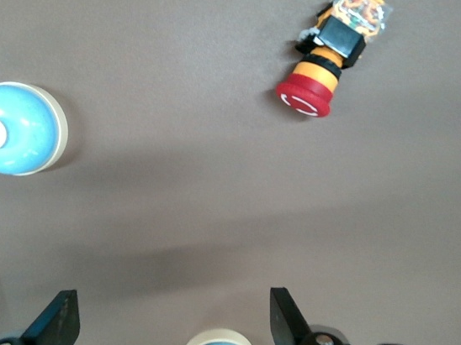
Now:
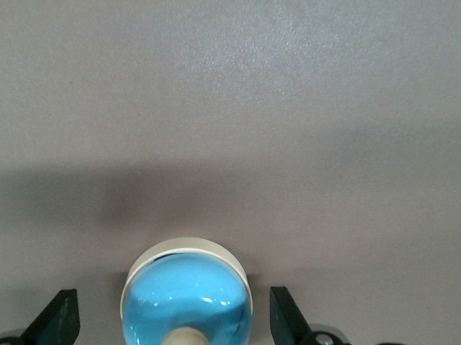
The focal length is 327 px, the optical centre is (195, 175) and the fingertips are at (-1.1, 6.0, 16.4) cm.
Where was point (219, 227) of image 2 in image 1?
[235, 322]
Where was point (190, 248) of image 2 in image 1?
[218, 338]
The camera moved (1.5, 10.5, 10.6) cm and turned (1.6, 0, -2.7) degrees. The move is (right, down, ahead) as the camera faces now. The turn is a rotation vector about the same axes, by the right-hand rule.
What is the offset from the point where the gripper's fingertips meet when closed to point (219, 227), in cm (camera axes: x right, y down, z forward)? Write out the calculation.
In image 1: (235, 322)
Lens distortion: small
With the camera's turn undone = (235, 322) rotated by (-1.6, 0, 2.7) degrees = (228, 335)
Disparity in y = 335 - 227 = 108 px
Pixels from centre = 335 - 175 = 160 px
Depth = (focal length · move down - pixels from centre · move ahead) / disparity = (327 · 10.5 - 160 · 10.6) / 108 = (3433.5 - 1696) / 108 = 1737.5 / 108 = 16.1 cm
Right of the camera = (x - centre x) · depth / focal length = (219 - 195) · 16.1 / 327 = 1.2 cm
Down from the camera = (y - centre y) · depth / focal length = (227 - 175) · 16.1 / 327 = 2.6 cm
From the fingertips = (right, down, depth) - fingertips = (1.2, 2.6, 16.1) - (-1.1, 6.0, 16.4) = (2.3, -3.4, -0.3) cm
Would closing now pinch that exact spot? no
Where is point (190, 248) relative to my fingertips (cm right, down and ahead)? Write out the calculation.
In image 1: (218, 338)
Lens distortion: small
With the camera's turn undone = (218, 338) rotated by (-1.6, 0, 2.7) degrees = (210, 350)
Disparity in y = 350 - 248 = 102 px
Pixels from centre = 350 - 175 = 175 px
Depth = (focal length · move down - pixels from centre · move ahead) / disparity = (327 · 10.5 - 175 · 10.6) / 102 = (3433.5 - 1855) / 102 = 1578.5 / 102 = 15.5 cm
Right of the camera = (x - centre x) · depth / focal length = (190 - 195) · 15.5 / 327 = -0.2 cm
Down from the camera = (y - centre y) · depth / focal length = (248 - 175) · 15.5 / 327 = 3.5 cm
From the fingertips = (right, down, depth) - fingertips = (-0.2, 3.5, 15.5) - (-1.1, 6.0, 16.4) = (0.9, -2.5, -0.9) cm
Would closing now pinch that exact spot? no
